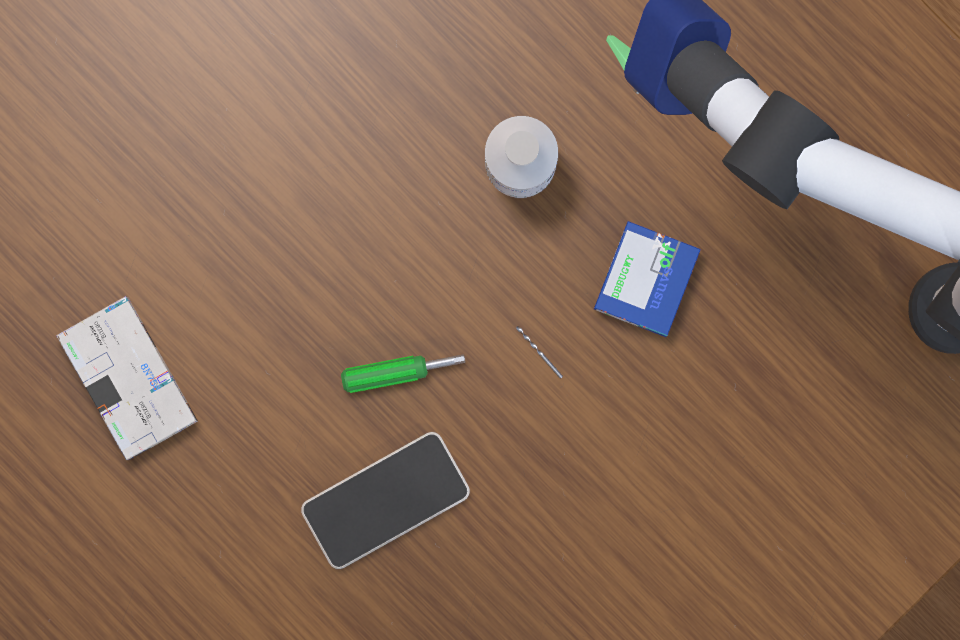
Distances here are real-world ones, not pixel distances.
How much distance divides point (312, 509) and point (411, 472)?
97mm

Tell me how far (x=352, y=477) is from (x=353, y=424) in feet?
0.16

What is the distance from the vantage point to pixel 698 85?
2699 mm

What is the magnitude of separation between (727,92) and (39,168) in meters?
0.78

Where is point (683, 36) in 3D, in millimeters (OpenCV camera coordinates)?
(161, -224, 2721)

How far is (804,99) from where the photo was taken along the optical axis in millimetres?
3173

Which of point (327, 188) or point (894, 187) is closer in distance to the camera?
point (894, 187)

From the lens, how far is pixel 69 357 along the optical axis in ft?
10.30

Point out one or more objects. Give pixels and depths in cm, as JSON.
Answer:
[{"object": "phone", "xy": [385, 500], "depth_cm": 315.0}]

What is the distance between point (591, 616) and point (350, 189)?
450 millimetres

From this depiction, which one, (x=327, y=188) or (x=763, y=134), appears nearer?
(x=763, y=134)

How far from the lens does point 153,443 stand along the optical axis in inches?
123.46

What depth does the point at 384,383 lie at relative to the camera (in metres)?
3.15

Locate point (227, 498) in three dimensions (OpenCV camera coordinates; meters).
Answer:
(-0.232, 0.164, 3.159)

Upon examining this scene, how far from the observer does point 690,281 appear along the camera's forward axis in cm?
316.6

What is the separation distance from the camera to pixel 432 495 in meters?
3.15

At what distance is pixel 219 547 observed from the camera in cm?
315.7
